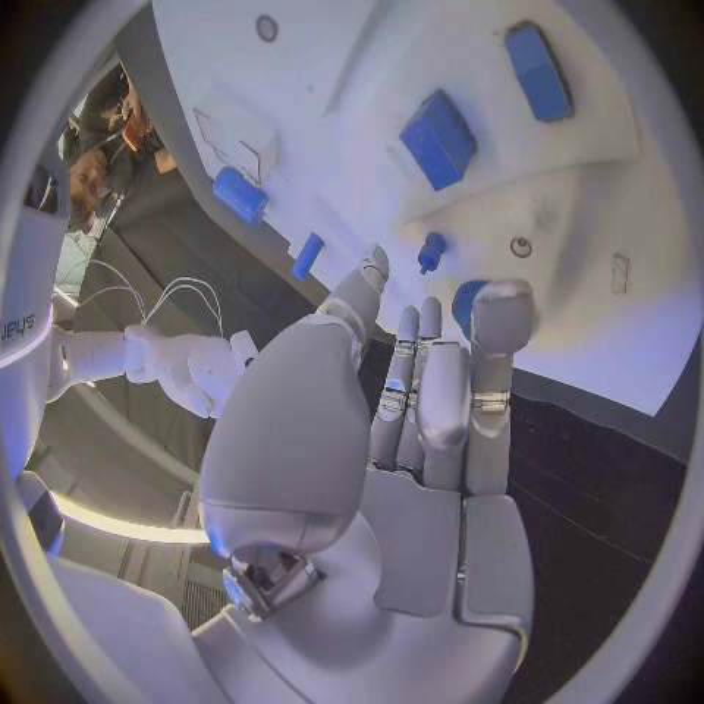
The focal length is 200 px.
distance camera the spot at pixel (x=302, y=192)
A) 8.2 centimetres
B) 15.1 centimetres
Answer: B) 15.1 centimetres
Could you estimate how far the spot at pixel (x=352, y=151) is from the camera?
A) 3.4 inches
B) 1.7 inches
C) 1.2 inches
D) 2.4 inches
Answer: A) 3.4 inches
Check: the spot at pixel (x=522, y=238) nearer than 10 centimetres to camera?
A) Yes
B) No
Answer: A) Yes
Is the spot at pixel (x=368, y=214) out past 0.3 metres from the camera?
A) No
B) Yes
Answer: A) No
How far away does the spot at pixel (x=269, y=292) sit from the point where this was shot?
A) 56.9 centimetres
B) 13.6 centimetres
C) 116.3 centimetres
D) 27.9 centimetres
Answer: C) 116.3 centimetres
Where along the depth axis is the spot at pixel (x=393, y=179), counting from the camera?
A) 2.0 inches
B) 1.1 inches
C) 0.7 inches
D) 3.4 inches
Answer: D) 3.4 inches
